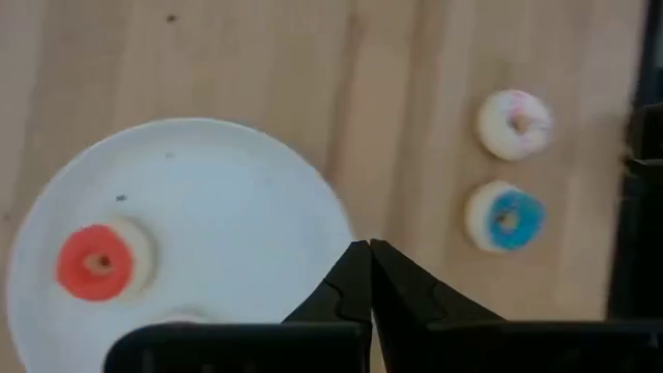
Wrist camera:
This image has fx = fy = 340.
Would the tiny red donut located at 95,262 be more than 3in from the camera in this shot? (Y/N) Y
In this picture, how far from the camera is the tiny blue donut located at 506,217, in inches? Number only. 9.1
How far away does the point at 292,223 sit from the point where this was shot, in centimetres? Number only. 21.9
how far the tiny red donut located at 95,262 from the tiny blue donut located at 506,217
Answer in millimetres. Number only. 260
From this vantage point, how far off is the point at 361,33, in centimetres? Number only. 23.5
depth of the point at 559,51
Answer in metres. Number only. 0.260
